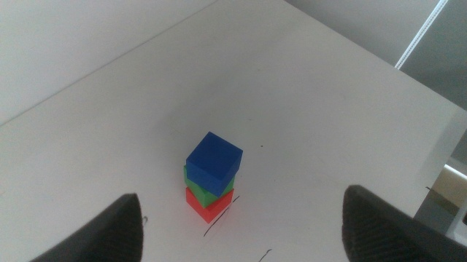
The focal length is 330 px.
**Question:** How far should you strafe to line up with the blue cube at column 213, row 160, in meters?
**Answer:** 0.028 to the left

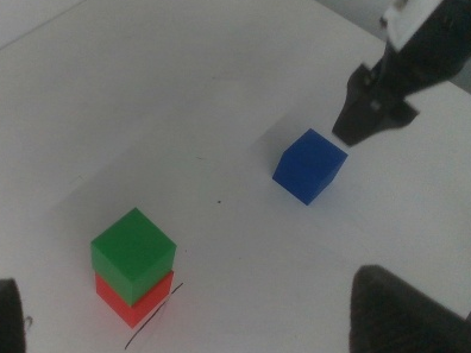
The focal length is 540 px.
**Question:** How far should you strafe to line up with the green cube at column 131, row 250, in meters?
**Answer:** 0.037 to the left

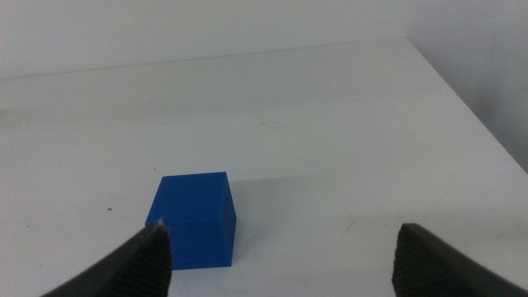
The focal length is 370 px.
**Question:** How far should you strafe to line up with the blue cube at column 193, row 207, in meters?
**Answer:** 0.054 to the left

